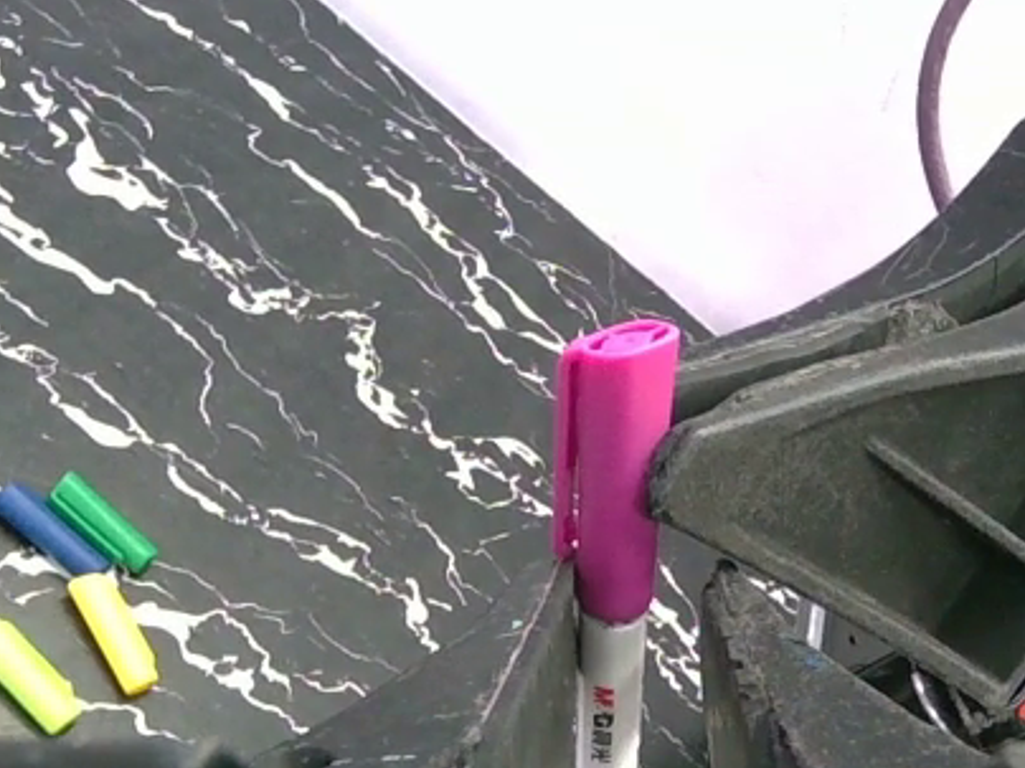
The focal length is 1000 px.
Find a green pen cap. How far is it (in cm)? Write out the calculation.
Pixel: (87, 513)
Edge pixels: (58, 485), (145, 566)
Span in the image = √((145 - 58)² + (566 - 485)²) = 119 px
True span ≈ 4.0 cm
Distance = focal length · true span / span in the image = 1000 · 4.0 / 119 = 33.6 cm
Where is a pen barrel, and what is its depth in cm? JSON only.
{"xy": [610, 647], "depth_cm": 14.0}
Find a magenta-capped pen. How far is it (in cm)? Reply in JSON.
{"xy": [617, 373], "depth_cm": 11.9}
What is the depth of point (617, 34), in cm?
62.0
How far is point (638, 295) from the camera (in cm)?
65.5
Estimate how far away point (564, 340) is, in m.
0.578
